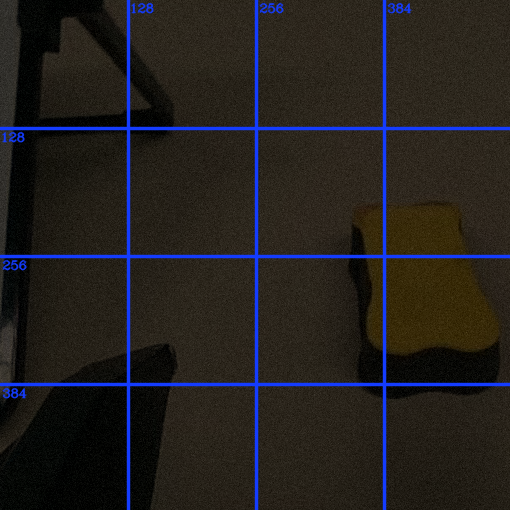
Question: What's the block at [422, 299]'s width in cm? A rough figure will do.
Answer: Approx. 4 cm

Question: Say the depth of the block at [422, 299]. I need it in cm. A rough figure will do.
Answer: Approx. 18 cm

